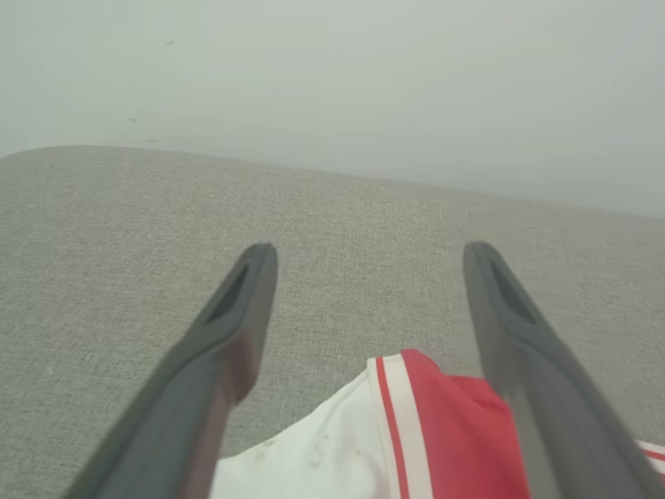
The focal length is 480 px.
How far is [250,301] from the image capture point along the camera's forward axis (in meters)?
0.088

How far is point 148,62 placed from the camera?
0.620m

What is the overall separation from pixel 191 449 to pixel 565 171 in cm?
65.9

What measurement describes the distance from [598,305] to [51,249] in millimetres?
375

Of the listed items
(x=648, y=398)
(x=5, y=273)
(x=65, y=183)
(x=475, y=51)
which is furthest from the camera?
(x=475, y=51)

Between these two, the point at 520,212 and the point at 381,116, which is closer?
the point at 520,212

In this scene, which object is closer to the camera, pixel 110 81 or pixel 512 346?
pixel 512 346

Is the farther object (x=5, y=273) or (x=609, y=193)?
(x=609, y=193)

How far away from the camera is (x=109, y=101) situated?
662mm

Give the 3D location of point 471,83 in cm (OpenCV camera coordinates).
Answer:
(17.2, -20.8, 56.6)

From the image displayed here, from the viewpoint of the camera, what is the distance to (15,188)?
405 mm

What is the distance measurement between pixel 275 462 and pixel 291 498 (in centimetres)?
1.8

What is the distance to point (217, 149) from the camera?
682mm

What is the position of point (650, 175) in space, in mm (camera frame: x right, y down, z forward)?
(439, -102, 600)

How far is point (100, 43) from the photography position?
0.614 meters

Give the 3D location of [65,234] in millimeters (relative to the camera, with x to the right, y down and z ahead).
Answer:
(-186, -11, 351)

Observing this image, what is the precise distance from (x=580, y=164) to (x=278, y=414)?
55.0 cm

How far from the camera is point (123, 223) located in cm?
36.3

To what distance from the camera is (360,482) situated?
206mm

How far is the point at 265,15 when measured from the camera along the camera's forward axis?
55.9 centimetres

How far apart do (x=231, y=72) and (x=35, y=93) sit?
284mm

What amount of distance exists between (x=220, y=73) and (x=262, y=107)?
0.214ft

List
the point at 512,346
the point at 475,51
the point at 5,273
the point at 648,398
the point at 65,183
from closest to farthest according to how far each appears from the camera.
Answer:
the point at 512,346
the point at 648,398
the point at 5,273
the point at 65,183
the point at 475,51
